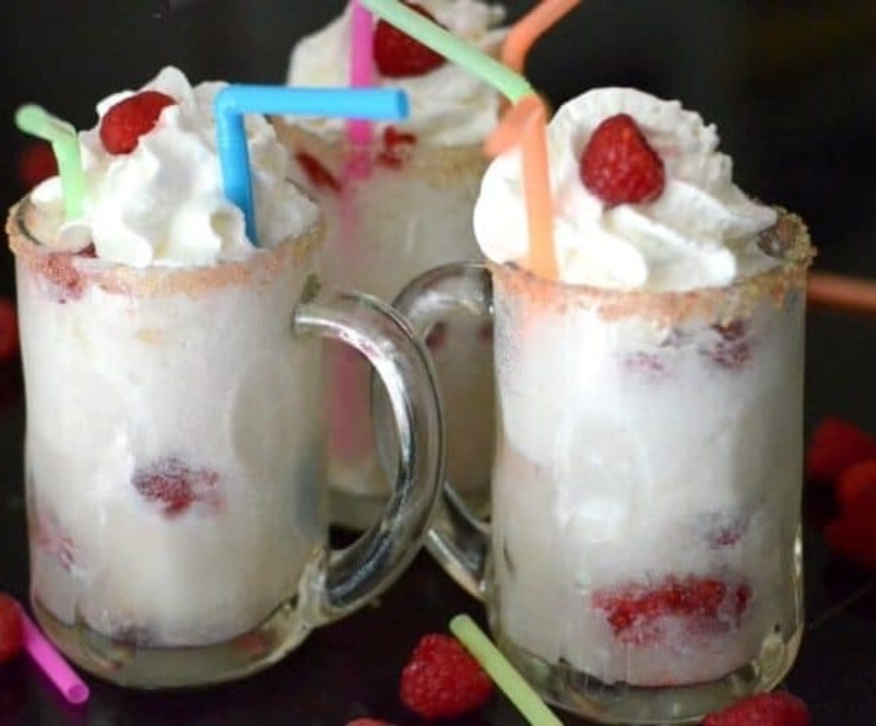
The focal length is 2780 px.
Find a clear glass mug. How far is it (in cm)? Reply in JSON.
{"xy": [200, 457], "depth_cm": 66.9}
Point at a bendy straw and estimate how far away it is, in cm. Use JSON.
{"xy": [285, 104], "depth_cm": 64.2}
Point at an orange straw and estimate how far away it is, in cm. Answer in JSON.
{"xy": [533, 176], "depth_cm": 63.2}
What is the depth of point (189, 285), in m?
0.652
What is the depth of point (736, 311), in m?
0.635
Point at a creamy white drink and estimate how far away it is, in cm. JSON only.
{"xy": [646, 422], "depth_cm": 64.1}
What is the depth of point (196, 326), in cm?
65.8
